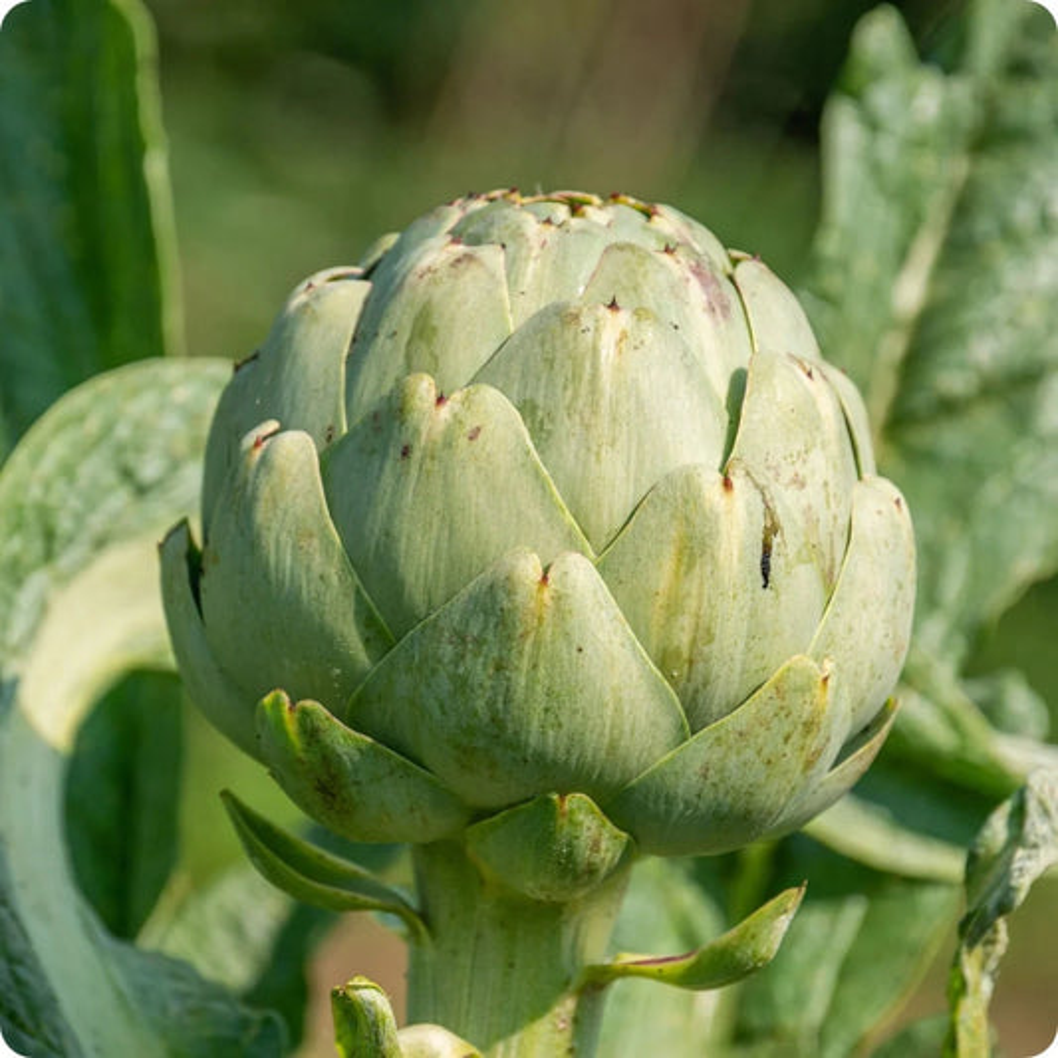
The artichoke seen at 544,542 is roughly 99 millimetres across.
